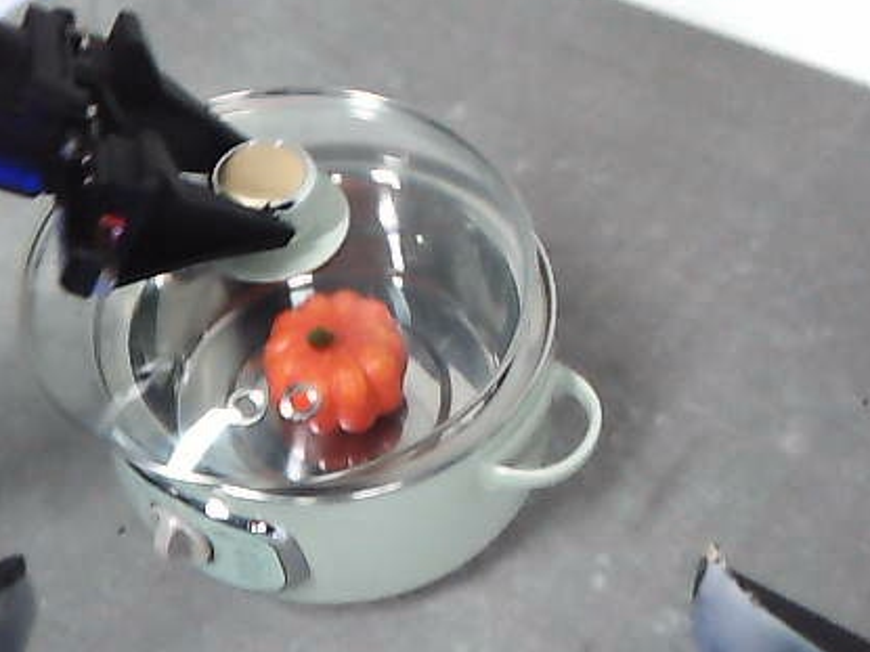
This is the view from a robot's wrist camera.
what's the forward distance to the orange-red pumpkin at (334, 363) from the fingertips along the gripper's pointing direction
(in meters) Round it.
About 0.35 m, forward only.
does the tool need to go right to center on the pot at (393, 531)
yep
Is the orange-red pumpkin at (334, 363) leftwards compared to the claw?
yep
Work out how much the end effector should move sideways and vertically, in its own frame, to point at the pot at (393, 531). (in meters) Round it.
In the gripper's frame, pointing the fingers straight at the pot at (393, 531) calls for a shift of 0.01 m to the right and 0.15 m down.
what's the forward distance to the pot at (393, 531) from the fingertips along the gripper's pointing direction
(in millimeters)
Still 279 mm.
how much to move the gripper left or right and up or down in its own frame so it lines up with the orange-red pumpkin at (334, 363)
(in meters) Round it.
The gripper should go 0.02 m to the left and 0.09 m down.
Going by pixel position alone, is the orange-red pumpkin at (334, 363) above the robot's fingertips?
Yep.
